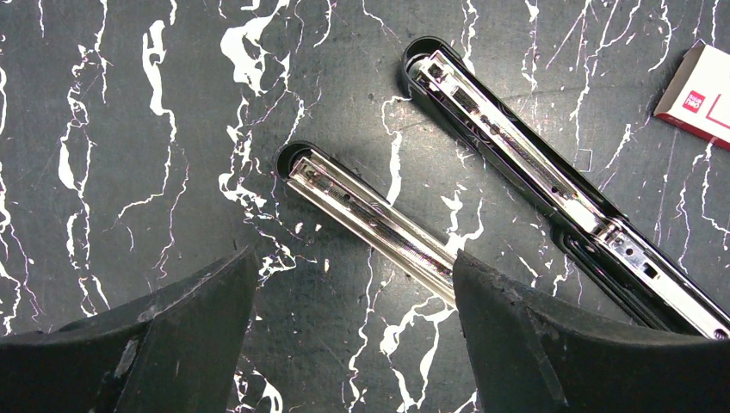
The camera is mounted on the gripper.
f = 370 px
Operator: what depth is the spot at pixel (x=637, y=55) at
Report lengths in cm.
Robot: It's about 20.7 cm away.
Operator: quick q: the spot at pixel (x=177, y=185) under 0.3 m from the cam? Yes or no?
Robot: Yes
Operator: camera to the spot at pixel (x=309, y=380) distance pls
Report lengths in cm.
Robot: Looks like 24.3 cm.
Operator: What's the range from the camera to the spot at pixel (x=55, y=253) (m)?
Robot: It's about 0.233 m away.
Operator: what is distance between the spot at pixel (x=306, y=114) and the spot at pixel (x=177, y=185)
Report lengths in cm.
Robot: approx 8.9 cm
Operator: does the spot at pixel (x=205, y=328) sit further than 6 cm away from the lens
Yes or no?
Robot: Yes
